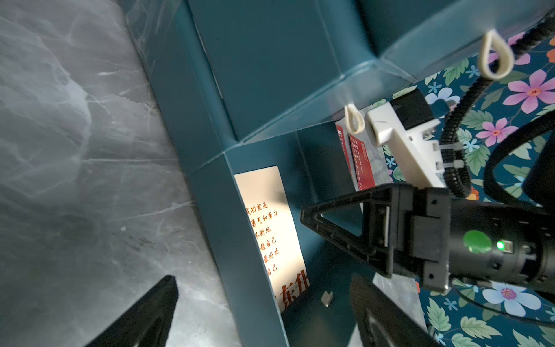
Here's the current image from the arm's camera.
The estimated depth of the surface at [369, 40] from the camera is 2.5 in.
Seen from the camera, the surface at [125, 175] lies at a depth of 5.4 in.
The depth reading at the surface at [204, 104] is 4.6 in.
